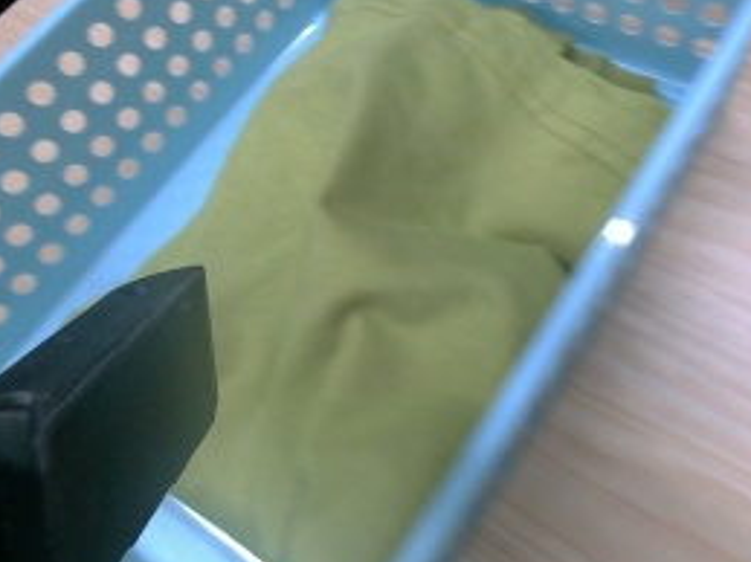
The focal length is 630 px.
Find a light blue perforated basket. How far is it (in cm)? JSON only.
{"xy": [18, 212], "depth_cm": 23.2}
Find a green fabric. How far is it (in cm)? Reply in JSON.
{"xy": [436, 154], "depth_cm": 21.5}
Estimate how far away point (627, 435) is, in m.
0.20
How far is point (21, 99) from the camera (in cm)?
21.7
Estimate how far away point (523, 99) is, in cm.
23.0
